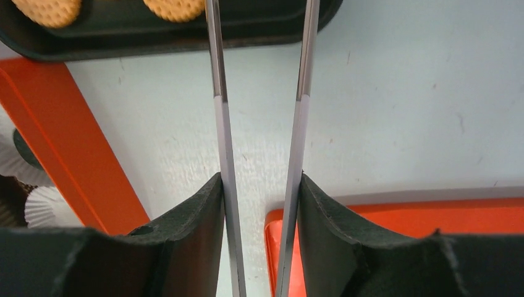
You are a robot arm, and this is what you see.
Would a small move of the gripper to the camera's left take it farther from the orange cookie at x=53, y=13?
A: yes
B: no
B: no
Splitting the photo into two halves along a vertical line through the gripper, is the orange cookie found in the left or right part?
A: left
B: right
A: left
